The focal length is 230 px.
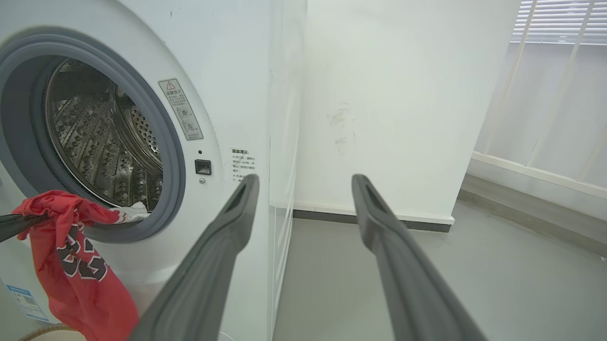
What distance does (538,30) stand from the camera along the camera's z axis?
1100 mm

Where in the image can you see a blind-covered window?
[555, 71]

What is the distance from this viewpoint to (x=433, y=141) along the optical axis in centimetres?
89.4

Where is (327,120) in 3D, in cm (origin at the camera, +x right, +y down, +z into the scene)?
(9.6, -18.2, 89.7)

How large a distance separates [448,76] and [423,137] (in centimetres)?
22.4

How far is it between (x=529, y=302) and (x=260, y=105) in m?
1.032

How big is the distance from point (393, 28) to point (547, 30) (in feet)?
3.232

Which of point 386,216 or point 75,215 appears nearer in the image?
point 386,216

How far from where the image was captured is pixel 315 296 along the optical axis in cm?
70.0

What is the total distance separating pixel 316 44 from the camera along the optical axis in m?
0.803

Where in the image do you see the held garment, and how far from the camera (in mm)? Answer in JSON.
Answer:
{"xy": [76, 264], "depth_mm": 302}

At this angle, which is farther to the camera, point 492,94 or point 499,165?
point 499,165

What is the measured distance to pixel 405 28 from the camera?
76.5 cm

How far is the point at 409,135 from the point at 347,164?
0.845ft

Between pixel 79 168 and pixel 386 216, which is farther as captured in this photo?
pixel 79 168

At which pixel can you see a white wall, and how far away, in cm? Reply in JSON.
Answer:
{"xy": [389, 94], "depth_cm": 84.6}

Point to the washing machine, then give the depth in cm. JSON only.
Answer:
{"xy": [223, 71], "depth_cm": 26.7}

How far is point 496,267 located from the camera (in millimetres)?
850

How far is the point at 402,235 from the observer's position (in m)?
0.078

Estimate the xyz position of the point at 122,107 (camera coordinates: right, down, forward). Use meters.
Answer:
(-0.568, -0.191, 0.725)

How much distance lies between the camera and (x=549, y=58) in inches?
43.75
